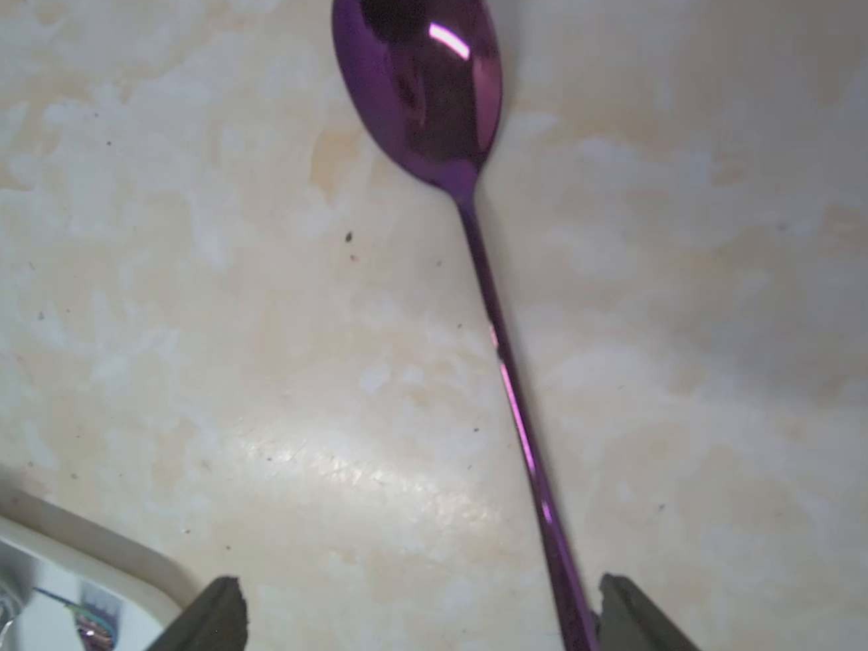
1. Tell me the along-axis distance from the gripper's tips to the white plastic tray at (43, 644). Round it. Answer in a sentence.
Along the tool axis, the white plastic tray at (43, 644) sits beyond the tool tip by 8 cm.
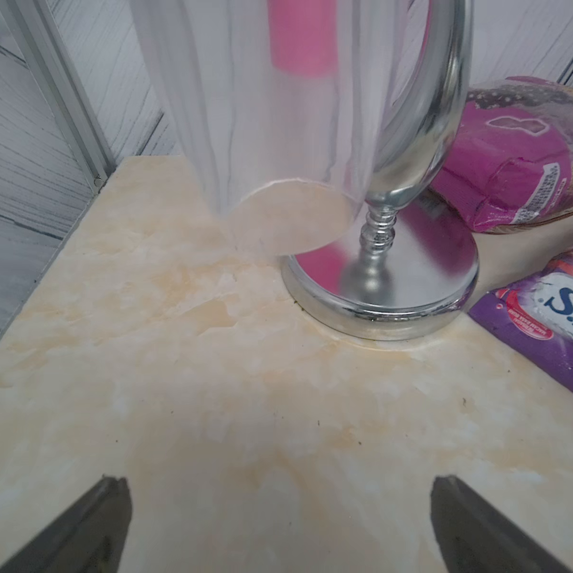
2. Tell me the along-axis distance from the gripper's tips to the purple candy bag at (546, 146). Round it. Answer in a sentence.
Along the tool axis, the purple candy bag at (546, 146) sits beyond the tool tip by 18 cm.
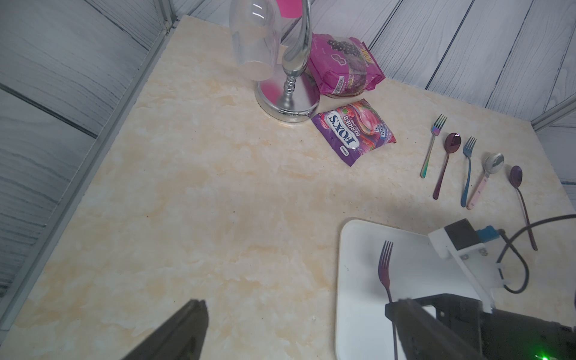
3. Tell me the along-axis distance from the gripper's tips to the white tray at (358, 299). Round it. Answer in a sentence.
Along the tool axis, the white tray at (358, 299) sits beyond the tool tip by 15 cm.
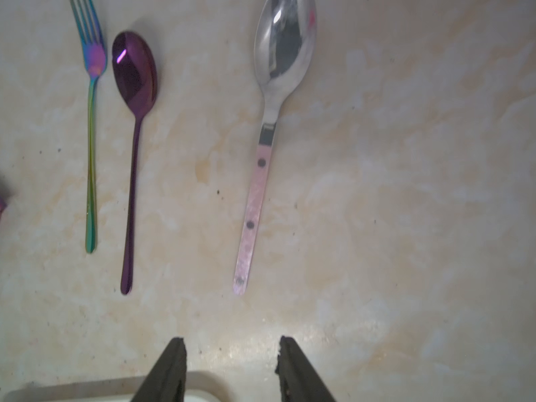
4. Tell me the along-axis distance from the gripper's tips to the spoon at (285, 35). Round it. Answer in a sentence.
Along the tool axis, the spoon at (285, 35) sits beyond the tool tip by 13 cm.
